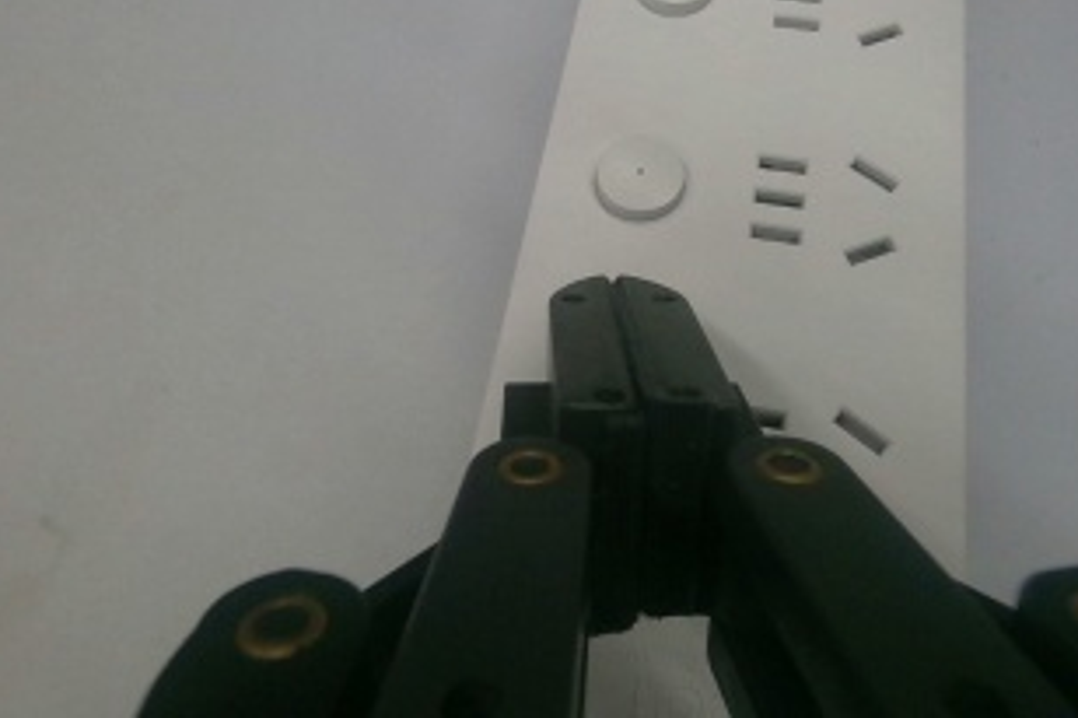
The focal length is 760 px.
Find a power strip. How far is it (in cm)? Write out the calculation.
Position in the image: (754, 173)
Edges: (530, 225), (964, 225)
Apparent span = 964 - 530 = 434 px
Actual span ~ 7.0 cm
Distance = focal length * actual span / apparent span = 760 * 7.0 / 434 = 12.3 cm
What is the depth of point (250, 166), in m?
0.169
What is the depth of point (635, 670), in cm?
8.2
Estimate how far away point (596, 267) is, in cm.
11.8
